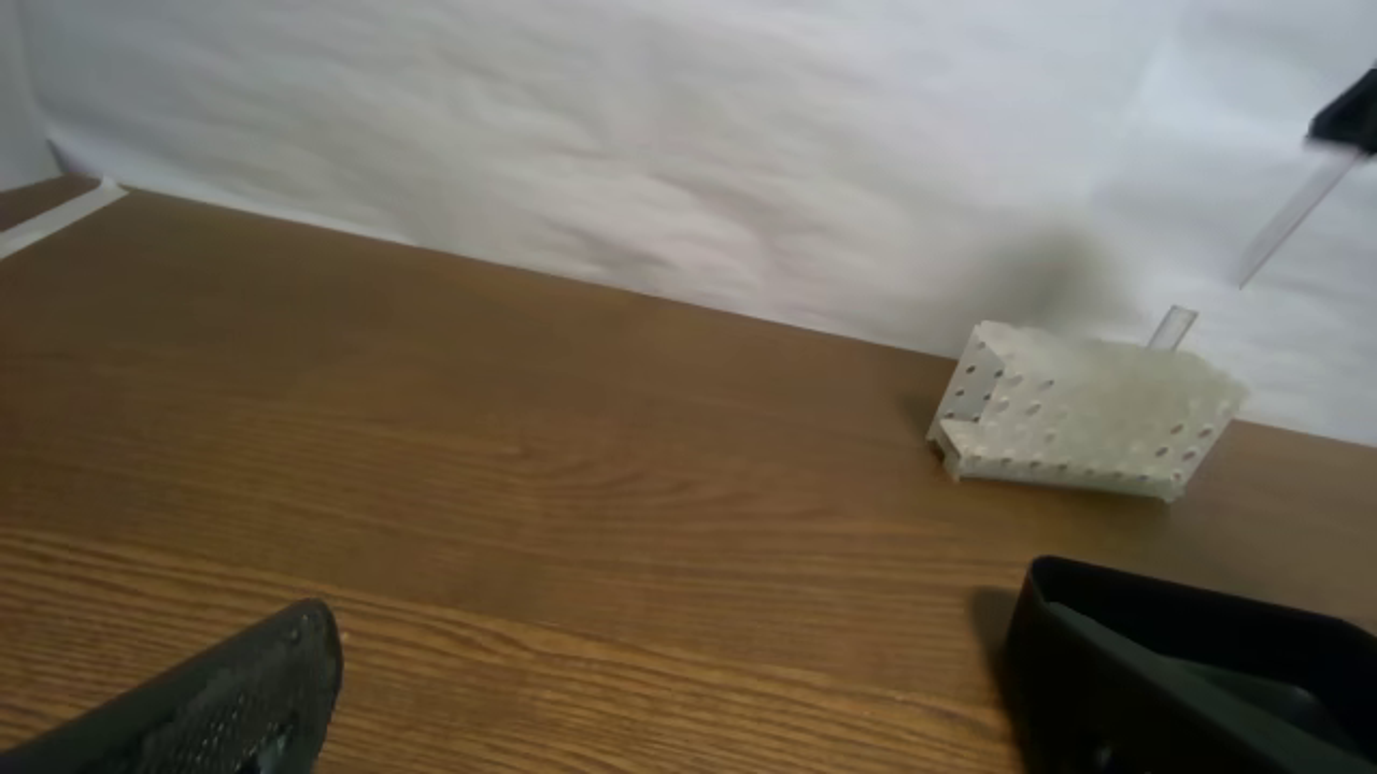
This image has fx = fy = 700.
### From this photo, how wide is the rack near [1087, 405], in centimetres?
I'd put it at 10.1 centimetres.

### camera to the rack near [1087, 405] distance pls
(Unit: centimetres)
The rack near [1087, 405] sits about 44.7 centimetres away.

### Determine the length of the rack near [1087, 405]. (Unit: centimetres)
About 17.7 centimetres, I think.

